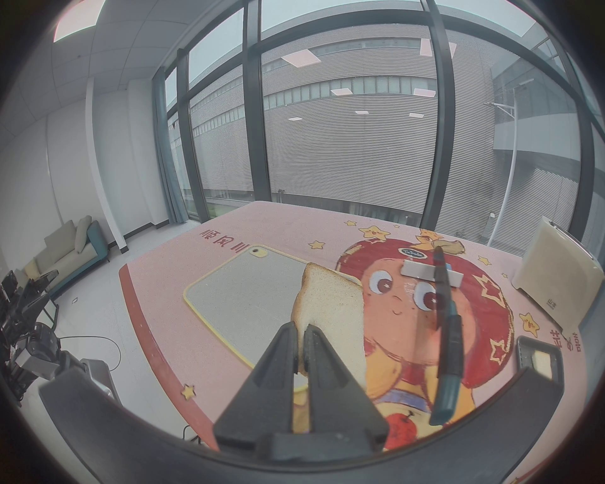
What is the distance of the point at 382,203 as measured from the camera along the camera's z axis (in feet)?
3.782

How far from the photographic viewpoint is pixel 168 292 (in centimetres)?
25.2

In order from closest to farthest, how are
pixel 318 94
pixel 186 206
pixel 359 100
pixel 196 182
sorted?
pixel 359 100 → pixel 318 94 → pixel 196 182 → pixel 186 206

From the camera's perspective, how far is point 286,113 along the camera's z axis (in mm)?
1173

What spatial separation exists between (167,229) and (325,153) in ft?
9.618

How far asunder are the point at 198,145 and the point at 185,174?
0.730 meters

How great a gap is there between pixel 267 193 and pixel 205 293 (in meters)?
1.499

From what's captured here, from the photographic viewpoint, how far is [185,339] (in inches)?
6.99

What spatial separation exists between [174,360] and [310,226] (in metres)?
0.426

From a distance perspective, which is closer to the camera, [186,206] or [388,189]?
[388,189]

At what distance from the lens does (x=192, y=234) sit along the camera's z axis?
466 mm

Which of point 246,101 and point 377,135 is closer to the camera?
point 377,135

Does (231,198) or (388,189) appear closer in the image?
(388,189)

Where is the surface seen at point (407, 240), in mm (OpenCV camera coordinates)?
(273, -4, 383)

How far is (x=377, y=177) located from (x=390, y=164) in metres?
0.132

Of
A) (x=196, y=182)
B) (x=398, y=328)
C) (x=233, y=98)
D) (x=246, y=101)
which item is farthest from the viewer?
(x=196, y=182)

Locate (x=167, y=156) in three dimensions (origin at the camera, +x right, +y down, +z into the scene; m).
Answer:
(-2.231, -1.429, 2.052)

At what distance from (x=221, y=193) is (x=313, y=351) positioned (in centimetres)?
237.9

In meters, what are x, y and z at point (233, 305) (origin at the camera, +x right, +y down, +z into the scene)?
(-0.105, 0.097, 0.233)

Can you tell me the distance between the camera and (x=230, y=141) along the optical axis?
61.24 inches

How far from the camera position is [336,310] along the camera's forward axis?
0.350 feet

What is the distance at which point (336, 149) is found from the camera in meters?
1.143

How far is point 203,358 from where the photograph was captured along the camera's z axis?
6.25 inches
